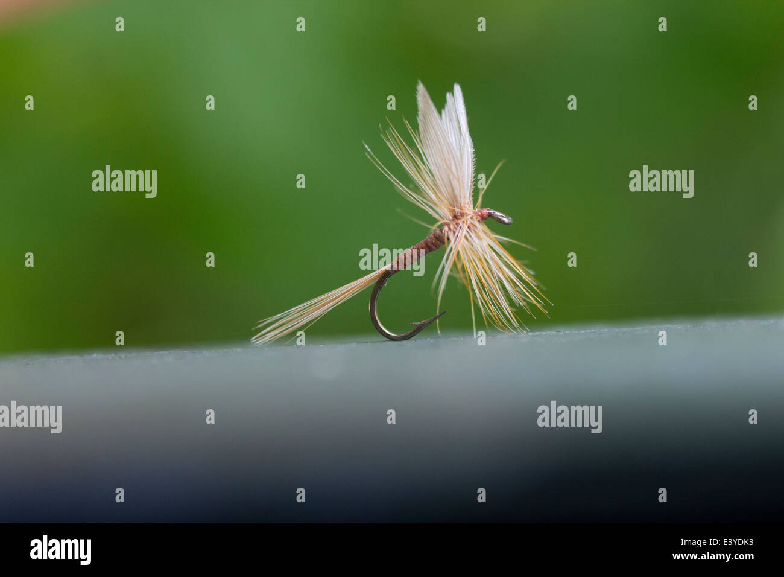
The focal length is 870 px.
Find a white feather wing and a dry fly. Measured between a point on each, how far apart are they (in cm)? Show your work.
White feather wing: pixel (447, 146), depth ≈ 5.4 cm
Dry fly: pixel (450, 231), depth ≈ 5.4 cm
Offset in the image plane ≈ 0.5 cm
Depth offset = 5.4 - 5.4 = 0.0 cm
Total distance = sqrt(offset in the image plane^2 + depth offset^2) = sqrt(0.5^2 + 0.0^2) = 0.5 cm
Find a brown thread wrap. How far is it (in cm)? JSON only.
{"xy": [418, 247], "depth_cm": 5.4}
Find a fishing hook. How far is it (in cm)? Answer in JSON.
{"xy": [409, 258], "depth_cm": 5.4}
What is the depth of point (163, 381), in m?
0.051
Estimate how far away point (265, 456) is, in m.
0.047
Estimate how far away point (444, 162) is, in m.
0.054
